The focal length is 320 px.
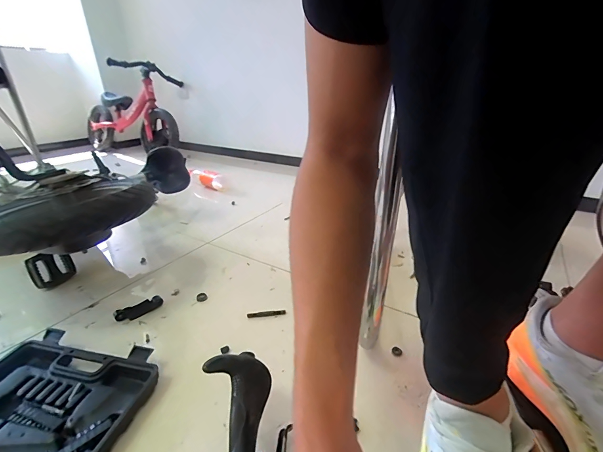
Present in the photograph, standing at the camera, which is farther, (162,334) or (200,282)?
(200,282)

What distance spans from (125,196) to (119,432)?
13.34 inches

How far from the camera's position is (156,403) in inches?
17.11

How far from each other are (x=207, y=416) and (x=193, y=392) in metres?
0.04

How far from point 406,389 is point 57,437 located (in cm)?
44.8

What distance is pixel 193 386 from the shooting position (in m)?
0.46

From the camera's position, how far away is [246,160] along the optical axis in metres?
1.71

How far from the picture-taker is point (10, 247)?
0.45 metres

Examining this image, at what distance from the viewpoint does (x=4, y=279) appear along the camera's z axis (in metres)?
0.93

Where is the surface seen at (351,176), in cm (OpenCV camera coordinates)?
(4.2, -4.2, 26.8)

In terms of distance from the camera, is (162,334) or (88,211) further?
(162,334)

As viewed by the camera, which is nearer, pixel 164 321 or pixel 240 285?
pixel 164 321

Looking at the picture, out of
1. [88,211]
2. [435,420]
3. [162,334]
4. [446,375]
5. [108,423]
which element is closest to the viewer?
[446,375]

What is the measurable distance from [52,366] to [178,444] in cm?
23.2

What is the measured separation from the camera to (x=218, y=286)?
0.68 meters

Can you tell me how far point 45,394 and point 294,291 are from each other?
1.388 ft

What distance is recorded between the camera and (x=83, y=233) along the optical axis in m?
0.49

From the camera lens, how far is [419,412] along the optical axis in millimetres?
418

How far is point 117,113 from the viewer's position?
1789 mm

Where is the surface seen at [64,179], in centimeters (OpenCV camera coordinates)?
(-41.9, -8.2, 56.0)

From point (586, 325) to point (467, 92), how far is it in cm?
23.6

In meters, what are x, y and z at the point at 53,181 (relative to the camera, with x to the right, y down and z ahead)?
(-0.433, -0.077, 0.553)

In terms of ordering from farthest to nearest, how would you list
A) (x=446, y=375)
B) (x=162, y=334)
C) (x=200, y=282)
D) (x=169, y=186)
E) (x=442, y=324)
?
(x=169, y=186) > (x=200, y=282) > (x=162, y=334) > (x=442, y=324) > (x=446, y=375)
